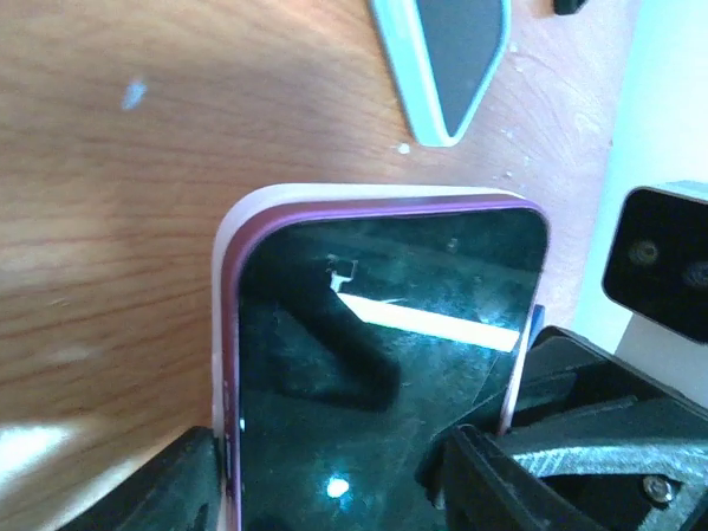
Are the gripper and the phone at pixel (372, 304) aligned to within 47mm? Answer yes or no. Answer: Yes.
